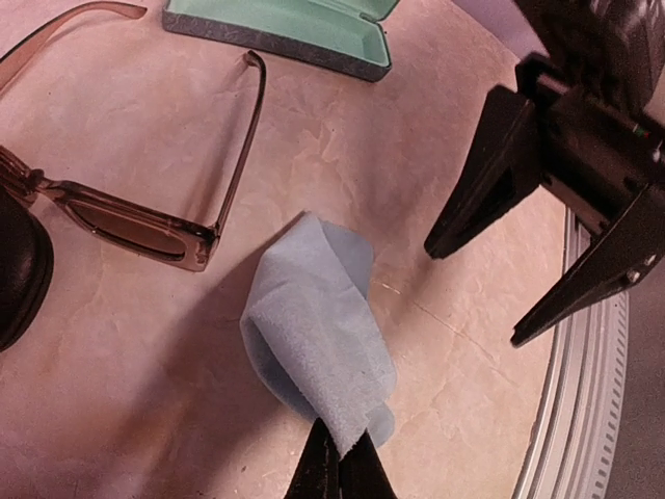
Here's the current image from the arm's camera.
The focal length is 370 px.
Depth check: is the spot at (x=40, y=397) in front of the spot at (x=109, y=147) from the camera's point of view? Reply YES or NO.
YES
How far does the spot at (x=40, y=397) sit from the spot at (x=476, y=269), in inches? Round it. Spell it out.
ten inches
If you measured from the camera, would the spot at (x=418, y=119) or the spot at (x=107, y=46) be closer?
the spot at (x=107, y=46)
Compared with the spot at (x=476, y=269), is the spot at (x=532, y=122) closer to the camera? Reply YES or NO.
YES
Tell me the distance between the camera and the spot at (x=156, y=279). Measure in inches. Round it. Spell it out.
six inches
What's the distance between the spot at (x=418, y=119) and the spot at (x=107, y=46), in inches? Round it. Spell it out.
nine inches
